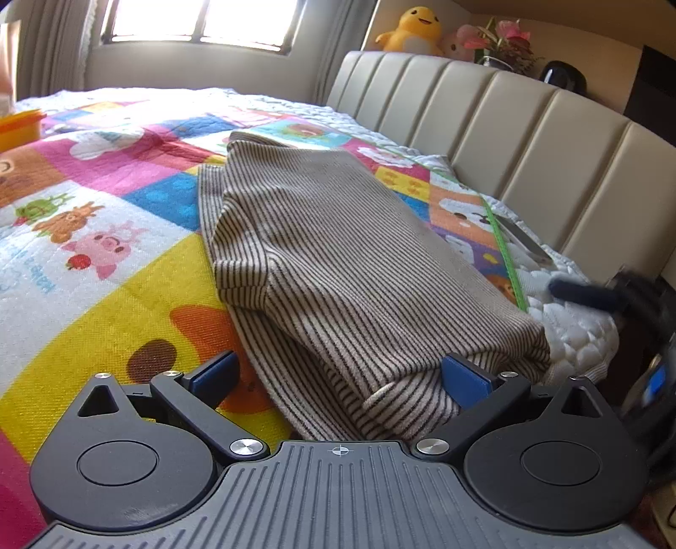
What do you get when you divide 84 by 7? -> Twelve
camera to the padded beige headboard at pixel <507, 126> distance pls -> 58.1 centimetres
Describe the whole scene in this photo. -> A striped piece of fabric, likely a garment, lies on a bed covered with a colourful mat showing cartoon animals. A padded beige headboard runs along the right, with a yellow toy and pink flowers behind it, and a bright window is at the back. A dark gripper with blue finger pads reaches in from the bottom.
Say whether the colourful quilt at pixel <105, 210> is located less than 9 centimetres from the camera that shot this. -> no
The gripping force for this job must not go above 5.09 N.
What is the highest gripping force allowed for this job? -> The highest gripping force allowed is 5.09 N.
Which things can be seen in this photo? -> A striped garment, a colourful mat on a bed, a padded headboard, a yellow toy, pink flowers, a window with curtains and a dark gripper are in view.
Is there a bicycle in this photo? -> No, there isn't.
Along the viewing direction, how far away is the surface at <315, 21>? -> 165.9 centimetres
